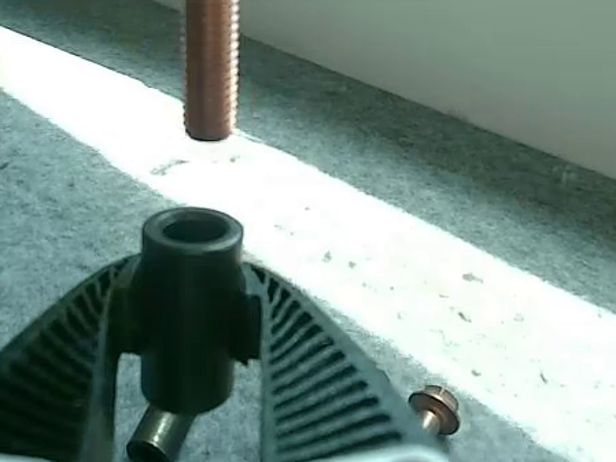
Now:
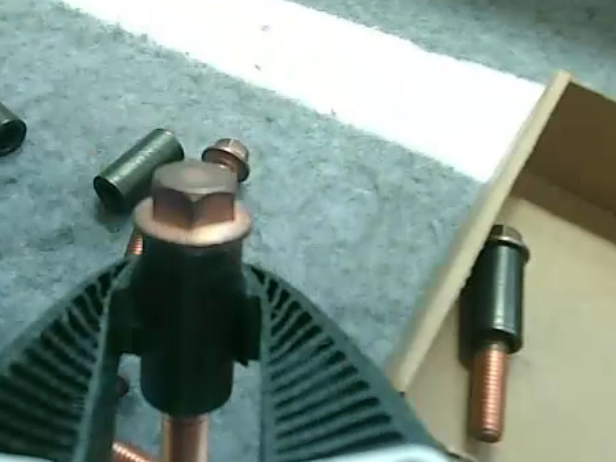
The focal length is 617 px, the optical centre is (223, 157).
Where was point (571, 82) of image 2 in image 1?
out of view
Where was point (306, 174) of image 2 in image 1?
[517, 442]
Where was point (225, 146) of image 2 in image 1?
[436, 393]
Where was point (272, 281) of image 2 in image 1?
on the gripper
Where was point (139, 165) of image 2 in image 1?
hidden
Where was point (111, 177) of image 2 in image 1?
hidden
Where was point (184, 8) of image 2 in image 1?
[389, 244]
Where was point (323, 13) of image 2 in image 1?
[528, 272]
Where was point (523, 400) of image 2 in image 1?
out of view
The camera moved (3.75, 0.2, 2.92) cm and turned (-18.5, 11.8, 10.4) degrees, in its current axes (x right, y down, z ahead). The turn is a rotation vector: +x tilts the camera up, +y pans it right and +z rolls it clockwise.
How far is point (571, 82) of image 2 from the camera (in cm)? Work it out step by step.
Same point in image 1: out of view, so can't triangulate
Estimated depth ≈ 23.5 cm
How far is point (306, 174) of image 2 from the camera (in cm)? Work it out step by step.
Same point in image 1: (517, 442)
Lens distortion: small
Without the rotation = (517, 442) rotated by (18.5, -11.8, -10.4) degrees = (380, 176)
Shift in x = 380 - 306 = 74 px
Pixels from centre = 380 - 223 = 157 px
Depth = (focal length · move right - pixels from centre · move ahead) / shift = (617 · 3.75 - 157 · 2.92) / 74 = (2313.75 - 458.44) / 74 = 1855.31 / 74 = 25.1 cm
